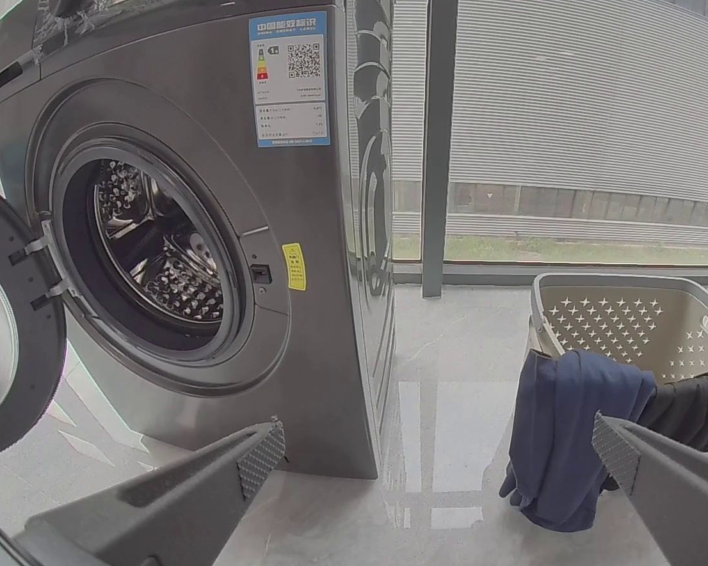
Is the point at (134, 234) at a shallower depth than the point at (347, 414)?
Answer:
nope
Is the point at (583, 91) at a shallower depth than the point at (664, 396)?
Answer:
nope
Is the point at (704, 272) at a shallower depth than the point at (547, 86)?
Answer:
nope
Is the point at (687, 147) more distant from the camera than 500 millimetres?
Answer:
yep
